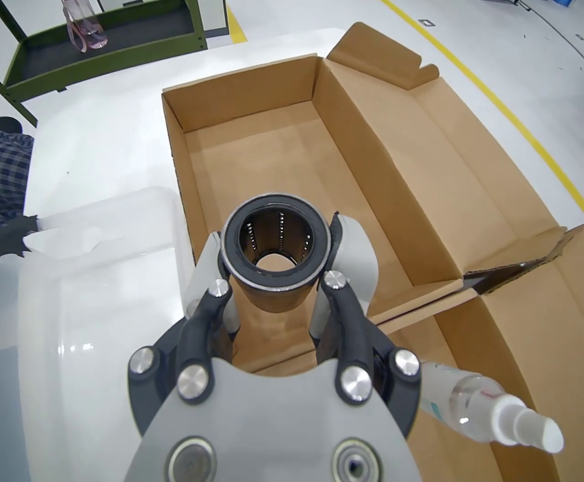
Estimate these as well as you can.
Which object, pixel (372,81) or pixel (452,67), has more distance to the camera? Answer: pixel (452,67)
Pixel (416,378) to pixel (114,320), how far? (in metres) Round it. Number only. Answer: 0.29
Which one's nearer, pixel (456,364) or pixel (496,181)? Answer: pixel (456,364)
which one is more distant pixel (114,320) or pixel (235,417) Answer: pixel (114,320)
Depth to pixel (416,378), please. (in metres) Round it. Number only. Answer: 0.06
I want to know how far pixel (372,81) is from pixel (452,67). (in metres) Round it. Number only. Answer: 1.78
How far apart, point to point, are pixel (456,364) and pixel (235,417)? (in metres) Round it. Number only. Answer: 0.26
